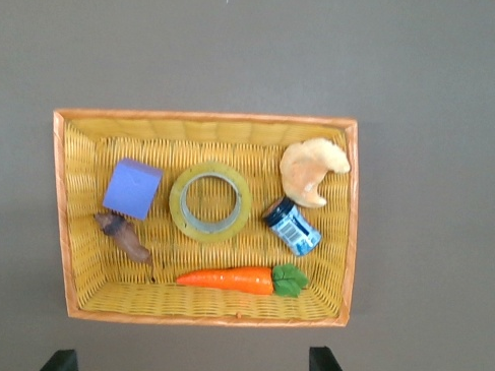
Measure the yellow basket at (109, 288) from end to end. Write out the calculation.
Actual size ≈ 39.5 cm
Edge pixels: (59, 214), (357, 223)
Size in the image = √((357 - 59)² + (223 - 214)²) = 298 px
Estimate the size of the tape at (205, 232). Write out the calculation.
Actual size ≈ 11.4 cm
Edge pixels: (171, 215), (249, 189)
Size in the image = √((249 - 171)² + (215 - 189)²) = 82 px
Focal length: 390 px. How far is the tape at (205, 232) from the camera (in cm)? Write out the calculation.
Distance = focal length × actual size / size in the image = 390 × 11.4 / 82 = 54.2 cm
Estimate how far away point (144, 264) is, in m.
0.588
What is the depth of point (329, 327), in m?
0.611
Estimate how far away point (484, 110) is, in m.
0.564
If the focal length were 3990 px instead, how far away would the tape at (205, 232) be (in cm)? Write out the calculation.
Distance = focal length × actual size / size in the image = 3990 × 11.4 / 82 = 554.7 cm
